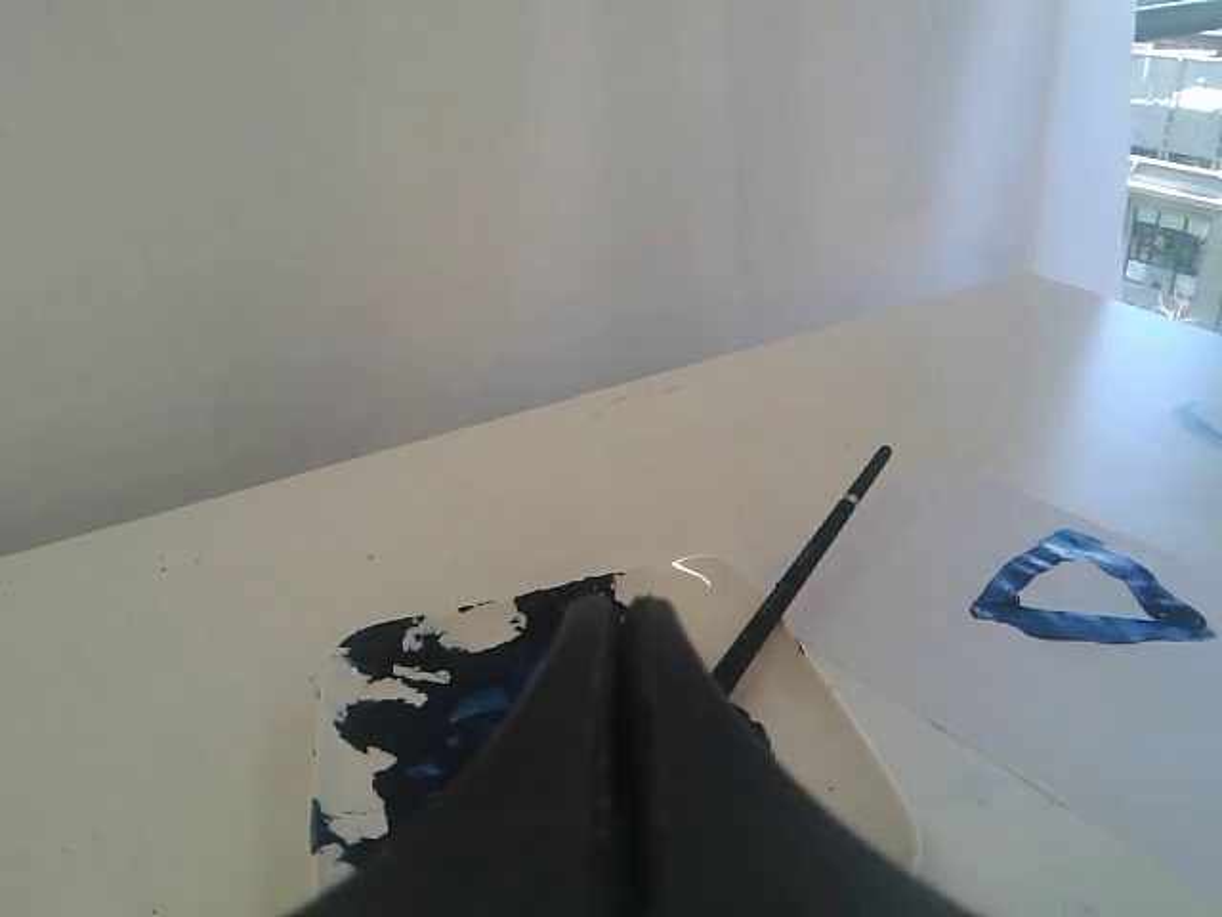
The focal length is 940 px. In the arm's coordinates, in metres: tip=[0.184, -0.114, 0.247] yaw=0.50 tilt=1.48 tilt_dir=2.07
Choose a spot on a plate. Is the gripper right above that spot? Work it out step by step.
Plate: pixel (422, 686)
Spot straight below the gripper: below the image
Gap right in the image ≈ -0.104 m
Gap up in the image ≈ 0.270 m
Image right, in the arm's axes = (cos(yaw), sin(yaw)) = (cos(0.50), sin(0.50)) = (0.878, 0.479)
Image up, in the arm's axes = (-sin(yaw), cos(yaw)) = (-0.479, 0.878)
Move = gap right × image right + gap up × image up = -0.104 × (0.878, 0.479) + 0.270 × (-0.479, 0.878) = (-0.221, 0.187) m
Target = tip + move = (0.184, -0.114) + (-0.221, 0.187) = (-0.037, 0.073) m
Distance to move = √((-0.221)² + 0.187²) = 0.289 m
Lined up (within 0.02 m)? 0.289 ≥ 0.02, so no
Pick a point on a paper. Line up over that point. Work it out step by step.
Paper: pixel (1110, 725)
Spot straight below the gripper: below the image
Gap right in the image ≈ 0.210 m
Gap up in the image ≈ 0.222 m
Image right, in the arm's axes = (cos(yaw), sin(yaw)) = (cos(0.50), sin(0.50)) = (0.878, 0.479)
Image up, in the arm's axes = (-sin(yaw), cos(yaw)) = (-0.479, 0.878)
Move = gap right × image right + gap up × image up = 0.210 × (0.878, 0.479) + 0.222 × (-0.479, 0.878) = (0.078, 0.296) m
Target = tip + move = (0.184, -0.114) + (0.078, 0.296) = (0.262, 0.182) m
Distance to move = √(0.078² + 0.296²) = 0.306 m
Lined up before moving (within 0.02 m)? 0.306 ≥ 0.02, so no
